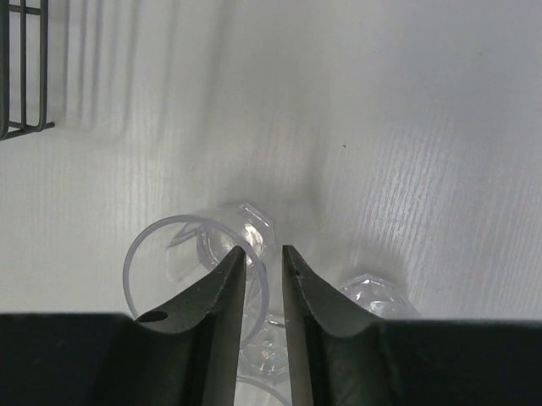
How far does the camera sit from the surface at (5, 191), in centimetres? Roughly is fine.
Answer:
23 centimetres.
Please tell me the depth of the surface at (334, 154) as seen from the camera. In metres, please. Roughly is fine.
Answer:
0.18 metres.
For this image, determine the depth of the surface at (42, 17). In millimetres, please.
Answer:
191 millimetres.
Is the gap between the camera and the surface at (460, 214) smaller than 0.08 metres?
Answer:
No.
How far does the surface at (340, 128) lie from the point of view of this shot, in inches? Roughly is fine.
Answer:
7 inches.
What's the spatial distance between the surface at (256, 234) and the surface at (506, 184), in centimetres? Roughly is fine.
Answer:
14 centimetres.
